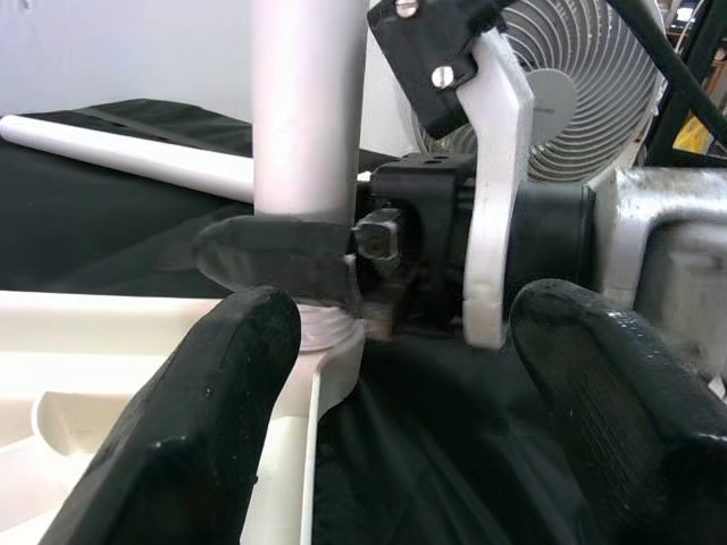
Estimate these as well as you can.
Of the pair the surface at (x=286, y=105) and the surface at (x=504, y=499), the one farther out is the surface at (x=504, y=499).
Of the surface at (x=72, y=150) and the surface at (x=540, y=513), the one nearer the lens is the surface at (x=540, y=513).
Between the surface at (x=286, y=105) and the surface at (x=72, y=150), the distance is 28.8 centimetres.
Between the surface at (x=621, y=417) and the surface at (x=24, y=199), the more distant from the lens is the surface at (x=24, y=199).
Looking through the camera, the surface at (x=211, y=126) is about 44.5 centimetres away.
